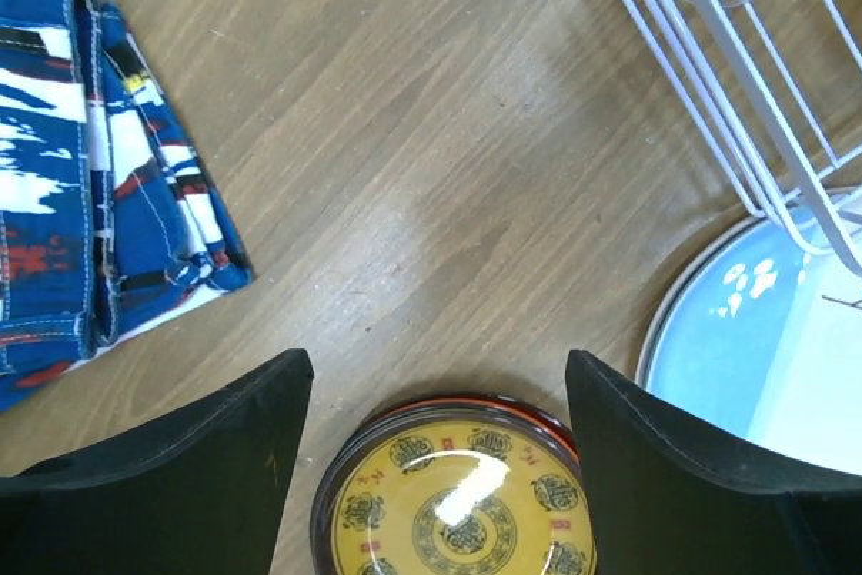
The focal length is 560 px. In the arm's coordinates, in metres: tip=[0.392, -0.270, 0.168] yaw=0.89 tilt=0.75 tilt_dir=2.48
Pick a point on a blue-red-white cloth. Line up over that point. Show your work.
Blue-red-white cloth: pixel (119, 238)
Spot straight below the gripper: (455, 291)
Gap right in the image ≈ -0.175 m
Gap up in the image ≈ 0.030 m
Image right, in the arm's axes = (cos(yaw), sin(yaw)) = (cos(0.89), sin(0.89)) = (0.629, 0.777)
Image up, in the arm's axes = (-sin(yaw), cos(yaw)) = (-0.777, 0.629)
Move = gap right · image right + gap up · image up = -0.175 · (0.629, 0.777) + 0.030 · (-0.777, 0.629) = (-0.133, -0.117) m
Goal = tip + move = (0.392, -0.270) + (-0.133, -0.117) = (0.259, -0.387) m
Distance to move = √((-0.133)² + (-0.117)²) = 0.177 m
Lined up already (within 0.02 m)? 0.177 ≥ 0.02, so no
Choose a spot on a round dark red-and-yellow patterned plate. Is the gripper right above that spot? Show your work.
Round dark red-and-yellow patterned plate: pixel (451, 521)
Spot straight below the gripper: (455, 291)
Gap right in the image ≈ -0.002 m
Gap up in the image ≈ -0.121 m
Image right, in the arm's axes = (cos(yaw), sin(yaw)) = (cos(0.89), sin(0.89)) = (0.629, 0.777)
Image up, in the arm's axes = (-sin(yaw), cos(yaw)) = (-0.777, 0.629)
Move = gap right · image right + gap up · image up = -0.002 · (0.629, 0.777) + (-0.121) · (-0.777, 0.629) = (0.093, -0.078) m
Goal = tip + move = (0.392, -0.270) + (0.093, -0.078) = (0.485, -0.348) m
Distance to move = √(0.093² + (-0.078)²) = 0.121 m
Lined up (within 0.02 m)? 0.121 ≥ 0.02, so no
